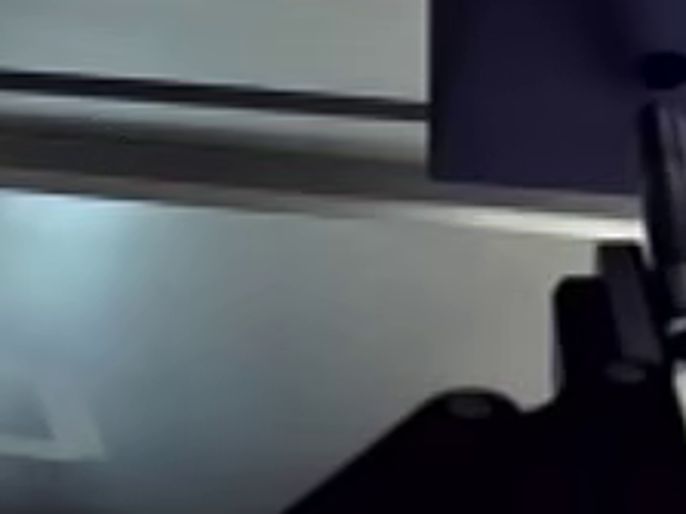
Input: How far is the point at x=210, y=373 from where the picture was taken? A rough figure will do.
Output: 43 cm
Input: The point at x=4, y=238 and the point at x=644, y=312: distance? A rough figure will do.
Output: 25 cm
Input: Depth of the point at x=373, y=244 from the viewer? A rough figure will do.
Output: 35 cm
